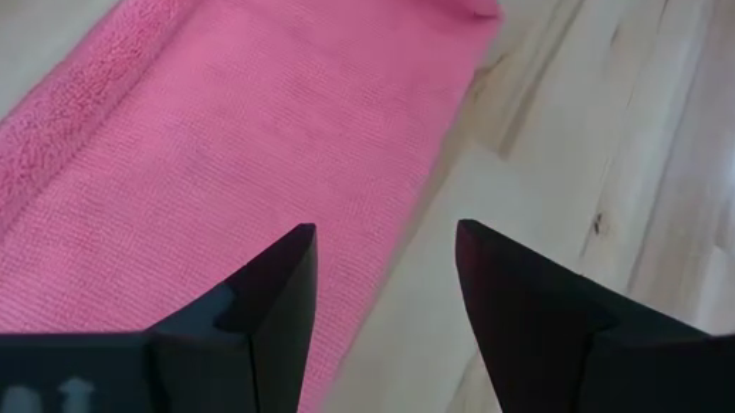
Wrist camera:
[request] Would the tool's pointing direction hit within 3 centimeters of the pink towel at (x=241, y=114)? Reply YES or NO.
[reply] NO
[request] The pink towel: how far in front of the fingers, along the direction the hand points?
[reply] 9.8 centimeters
